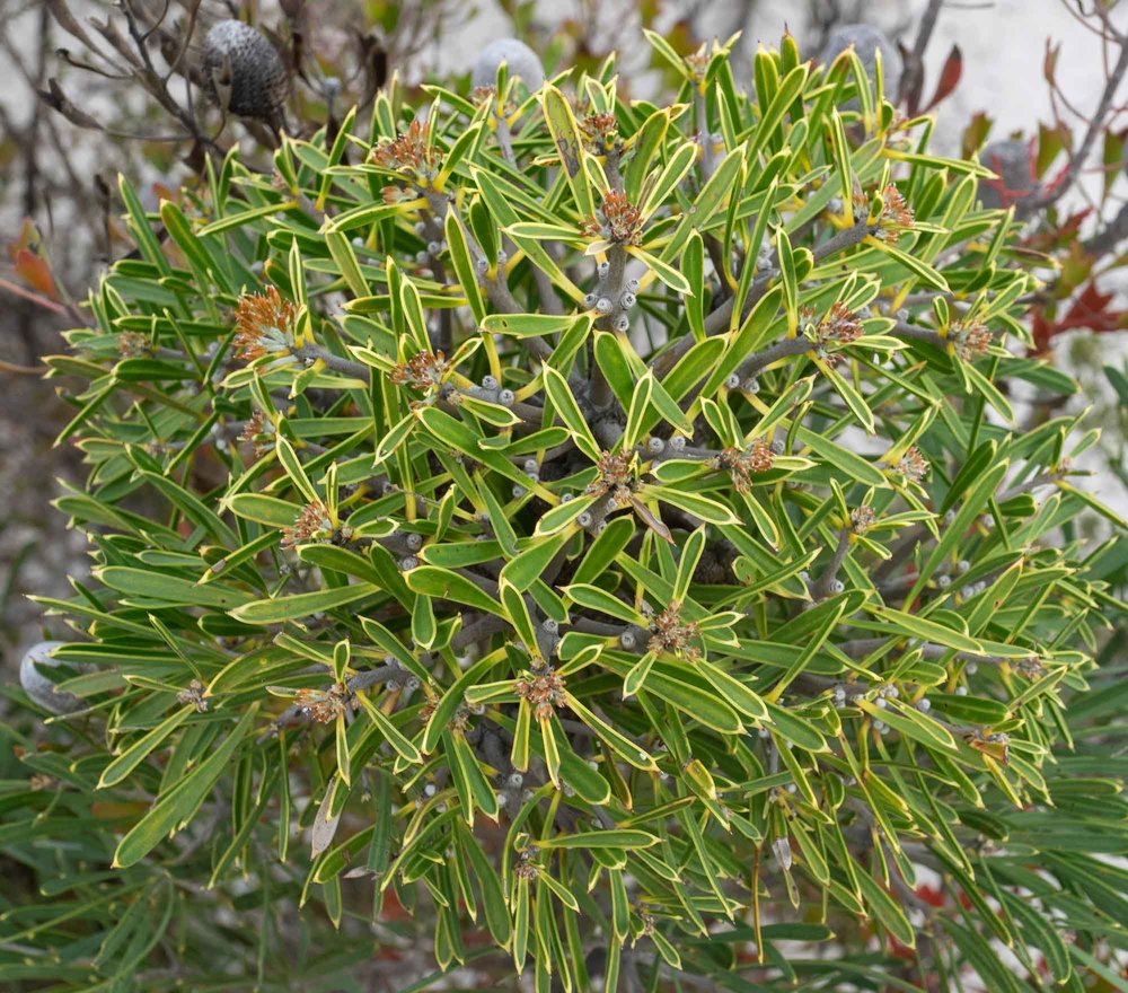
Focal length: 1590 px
distance between the red leaf @ (948, 78) and the dried flower head @ (264, 325): 13 inches.
larger camera distance the spot at pixel (197, 656) or the red leaf @ (948, 78): The red leaf @ (948, 78).
the dried flower head @ (264, 325) range from camera: 16 inches.
the spot at pixel (613, 552) distance to camera: 15 inches.
more distant of the spot at pixel (1094, 316) / the spot at pixel (1093, 835): The spot at pixel (1094, 316).
straight-line distance the spot at pixel (1093, 835) to the spot at pixel (197, 656): 11 inches.
